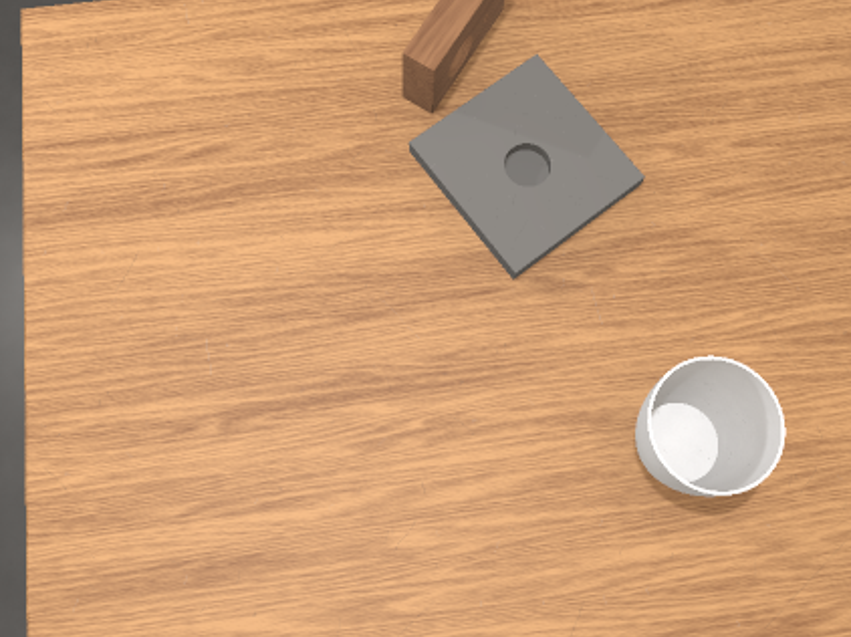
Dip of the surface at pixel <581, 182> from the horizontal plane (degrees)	0
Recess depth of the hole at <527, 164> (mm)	12
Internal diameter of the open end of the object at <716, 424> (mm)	77
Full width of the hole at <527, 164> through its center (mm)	33
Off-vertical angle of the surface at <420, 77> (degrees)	0
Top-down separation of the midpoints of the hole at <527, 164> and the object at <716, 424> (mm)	215
